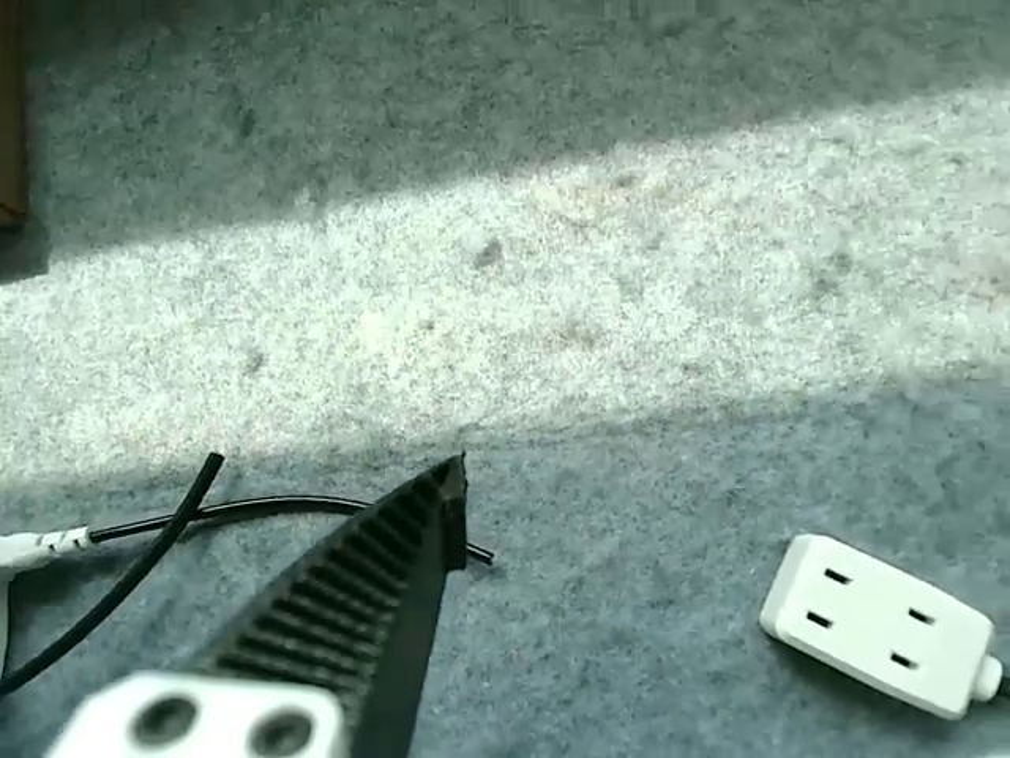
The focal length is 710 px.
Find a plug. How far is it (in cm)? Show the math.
Position in the image: (840, 604)
Edges: (863, 680), (913, 577)
Span in the image = √((913 - 863)² + (680 - 577)²) = 114 px
Physical span ≈ 2.9 cm
Depth = focal length × physical span / span in the image = 710 × 2.9 / 114 = 18.1 cm
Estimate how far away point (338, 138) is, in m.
0.251
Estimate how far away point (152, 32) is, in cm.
27.3
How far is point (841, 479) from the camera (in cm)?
20.3
